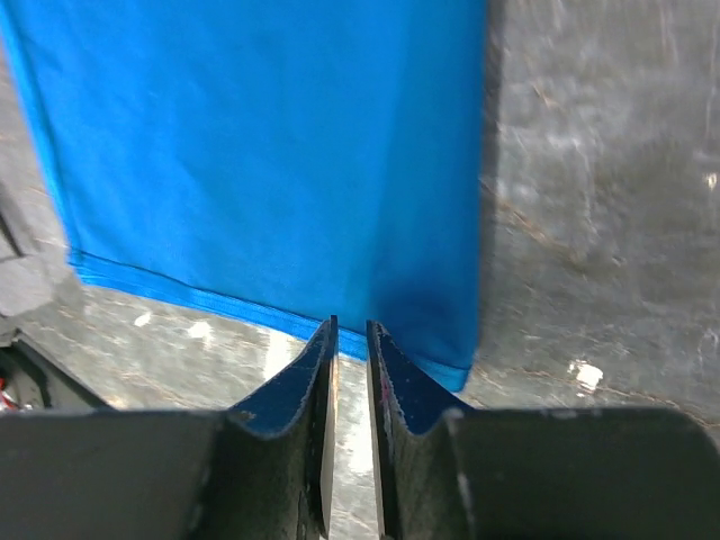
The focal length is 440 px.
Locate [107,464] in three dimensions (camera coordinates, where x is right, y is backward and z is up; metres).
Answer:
(-0.018, -0.032, -0.014)

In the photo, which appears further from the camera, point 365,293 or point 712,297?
point 365,293

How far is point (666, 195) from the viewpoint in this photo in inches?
4.06

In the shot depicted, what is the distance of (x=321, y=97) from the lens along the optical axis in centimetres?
14.1

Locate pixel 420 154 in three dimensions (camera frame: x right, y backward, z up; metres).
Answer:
(0.018, -0.131, 0.035)

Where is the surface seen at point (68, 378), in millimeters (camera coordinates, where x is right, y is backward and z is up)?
(-242, -364, -90)

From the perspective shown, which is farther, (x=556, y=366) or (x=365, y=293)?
(x=365, y=293)

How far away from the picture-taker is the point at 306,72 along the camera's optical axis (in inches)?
5.55

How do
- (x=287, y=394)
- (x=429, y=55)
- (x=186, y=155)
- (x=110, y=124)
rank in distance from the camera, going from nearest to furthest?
1. (x=287, y=394)
2. (x=429, y=55)
3. (x=186, y=155)
4. (x=110, y=124)

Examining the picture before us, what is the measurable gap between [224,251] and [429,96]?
0.113m

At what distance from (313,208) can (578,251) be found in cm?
8.8

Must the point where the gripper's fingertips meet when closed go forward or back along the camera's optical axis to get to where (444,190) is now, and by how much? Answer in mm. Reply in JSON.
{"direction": "back", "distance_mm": 18}

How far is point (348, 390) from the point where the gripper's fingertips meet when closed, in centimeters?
4.7

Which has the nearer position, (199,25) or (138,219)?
(199,25)

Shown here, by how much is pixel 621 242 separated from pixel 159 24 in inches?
7.02

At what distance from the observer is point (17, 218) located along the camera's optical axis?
1.000 ft

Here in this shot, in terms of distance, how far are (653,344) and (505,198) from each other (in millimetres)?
55

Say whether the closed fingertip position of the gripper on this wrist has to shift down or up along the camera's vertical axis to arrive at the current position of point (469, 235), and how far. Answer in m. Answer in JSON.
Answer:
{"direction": "up", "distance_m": 0.031}

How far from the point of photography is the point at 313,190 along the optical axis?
15.6cm

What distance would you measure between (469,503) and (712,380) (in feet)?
0.376

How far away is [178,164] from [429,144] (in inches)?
4.62

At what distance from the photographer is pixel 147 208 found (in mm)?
214

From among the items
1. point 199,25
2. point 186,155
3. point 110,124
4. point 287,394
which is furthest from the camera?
point 110,124

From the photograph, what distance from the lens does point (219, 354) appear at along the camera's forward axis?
0.747 ft

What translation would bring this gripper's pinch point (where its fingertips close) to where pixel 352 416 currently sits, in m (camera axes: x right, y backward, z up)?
(0.000, -0.041, -0.042)

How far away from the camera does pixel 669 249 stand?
0.349 feet

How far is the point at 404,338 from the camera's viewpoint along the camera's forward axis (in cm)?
15.7
